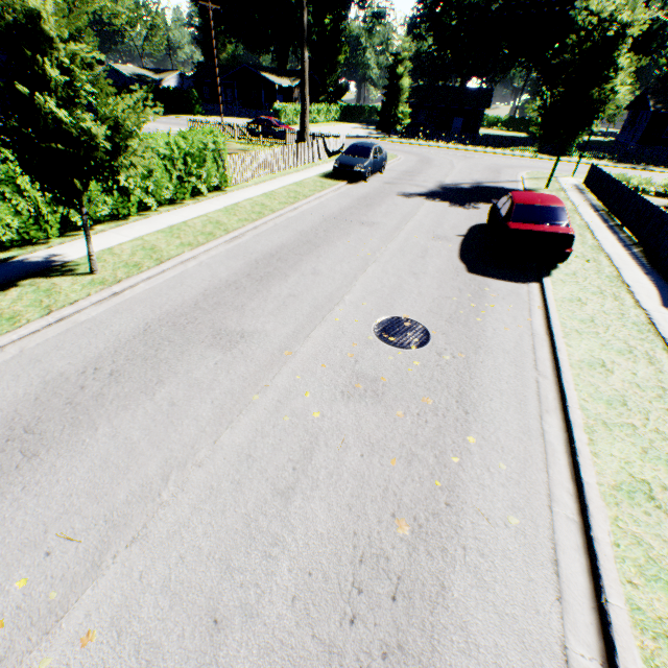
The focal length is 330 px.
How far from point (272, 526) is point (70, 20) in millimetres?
8564

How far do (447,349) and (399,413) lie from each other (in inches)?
79.7

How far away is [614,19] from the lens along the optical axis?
14625mm

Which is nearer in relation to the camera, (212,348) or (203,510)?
(203,510)

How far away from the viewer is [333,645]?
2.82m

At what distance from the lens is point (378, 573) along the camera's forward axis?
10.7 feet

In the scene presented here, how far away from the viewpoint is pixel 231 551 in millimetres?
3344

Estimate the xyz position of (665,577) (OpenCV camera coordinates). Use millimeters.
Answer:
(3271, 2406, 3297)

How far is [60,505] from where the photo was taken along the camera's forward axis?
3602 mm

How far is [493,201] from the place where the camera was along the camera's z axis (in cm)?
1157

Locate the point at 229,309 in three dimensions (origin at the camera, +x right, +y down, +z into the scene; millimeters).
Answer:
(-2192, -513, 6980)

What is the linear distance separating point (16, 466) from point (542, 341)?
28.0ft

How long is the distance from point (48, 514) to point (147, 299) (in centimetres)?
459

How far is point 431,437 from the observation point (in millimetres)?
4629

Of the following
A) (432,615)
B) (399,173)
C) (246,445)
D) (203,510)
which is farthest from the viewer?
(399,173)

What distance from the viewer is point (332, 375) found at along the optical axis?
553cm

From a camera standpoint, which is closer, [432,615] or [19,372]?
[432,615]

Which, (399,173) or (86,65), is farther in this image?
(399,173)

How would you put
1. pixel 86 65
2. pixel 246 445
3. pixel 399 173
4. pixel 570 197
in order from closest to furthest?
pixel 246 445 → pixel 86 65 → pixel 570 197 → pixel 399 173

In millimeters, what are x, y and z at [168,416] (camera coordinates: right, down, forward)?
(-2299, 1153, 4641)

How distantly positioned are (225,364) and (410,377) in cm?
310

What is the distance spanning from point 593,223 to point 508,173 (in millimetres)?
11909

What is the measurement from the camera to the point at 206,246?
9359mm
